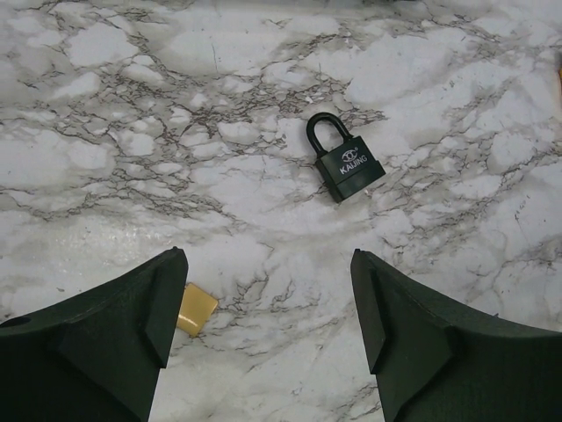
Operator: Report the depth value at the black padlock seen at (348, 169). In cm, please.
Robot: around 33.1cm
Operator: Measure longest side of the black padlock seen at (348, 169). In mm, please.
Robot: around 87mm
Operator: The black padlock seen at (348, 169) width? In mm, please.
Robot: around 52mm
